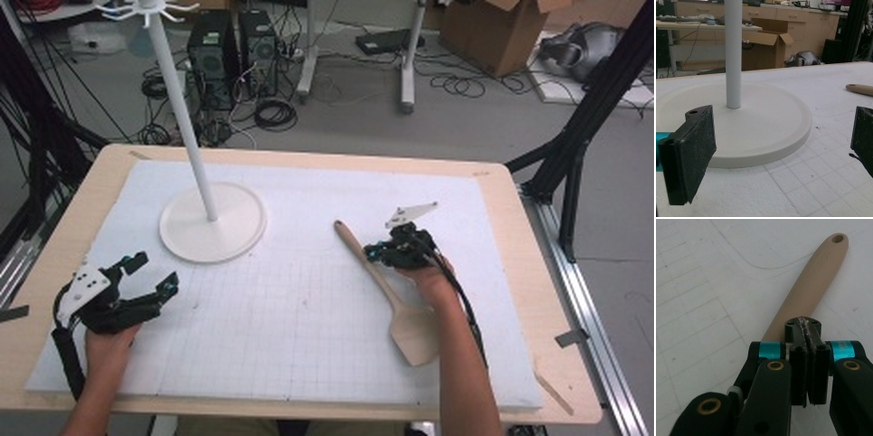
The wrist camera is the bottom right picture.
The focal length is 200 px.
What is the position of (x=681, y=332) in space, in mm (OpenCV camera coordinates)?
(-55, 3, 136)

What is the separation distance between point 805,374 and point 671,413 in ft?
0.266

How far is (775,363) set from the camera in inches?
2.75

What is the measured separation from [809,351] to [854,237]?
0.436 feet

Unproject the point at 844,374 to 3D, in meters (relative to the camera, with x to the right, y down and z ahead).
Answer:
(0.026, 0.015, 0.061)

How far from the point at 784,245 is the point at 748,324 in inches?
3.13

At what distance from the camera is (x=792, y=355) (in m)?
0.074

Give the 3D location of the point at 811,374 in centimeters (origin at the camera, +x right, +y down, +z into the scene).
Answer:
(1.8, 1.7, 7.2)

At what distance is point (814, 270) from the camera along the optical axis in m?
0.120

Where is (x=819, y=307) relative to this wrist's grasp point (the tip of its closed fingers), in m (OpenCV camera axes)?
(0.019, -0.020, 0.018)

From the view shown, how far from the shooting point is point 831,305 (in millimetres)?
129

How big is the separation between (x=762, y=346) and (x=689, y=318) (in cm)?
7.9

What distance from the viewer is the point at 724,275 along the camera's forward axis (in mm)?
157

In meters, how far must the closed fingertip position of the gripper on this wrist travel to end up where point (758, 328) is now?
0.028

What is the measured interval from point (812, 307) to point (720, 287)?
0.256 ft

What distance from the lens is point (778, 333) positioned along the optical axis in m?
0.098

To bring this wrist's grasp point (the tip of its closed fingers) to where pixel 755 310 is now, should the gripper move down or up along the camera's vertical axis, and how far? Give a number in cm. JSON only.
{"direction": "up", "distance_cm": 1.8}

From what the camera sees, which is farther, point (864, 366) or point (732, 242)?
point (732, 242)

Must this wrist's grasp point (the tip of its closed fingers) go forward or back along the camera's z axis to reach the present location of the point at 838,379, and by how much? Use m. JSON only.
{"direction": "back", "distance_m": 0.048}

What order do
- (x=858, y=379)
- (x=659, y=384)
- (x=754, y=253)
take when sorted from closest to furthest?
(x=858, y=379), (x=659, y=384), (x=754, y=253)

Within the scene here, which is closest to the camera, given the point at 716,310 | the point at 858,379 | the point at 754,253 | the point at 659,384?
the point at 858,379

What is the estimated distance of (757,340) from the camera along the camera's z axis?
0.124 m

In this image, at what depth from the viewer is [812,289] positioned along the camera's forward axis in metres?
0.105

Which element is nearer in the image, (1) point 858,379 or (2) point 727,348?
(1) point 858,379

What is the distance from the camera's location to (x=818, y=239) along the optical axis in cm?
16.3

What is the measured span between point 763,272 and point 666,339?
83mm

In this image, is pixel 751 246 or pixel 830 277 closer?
pixel 830 277
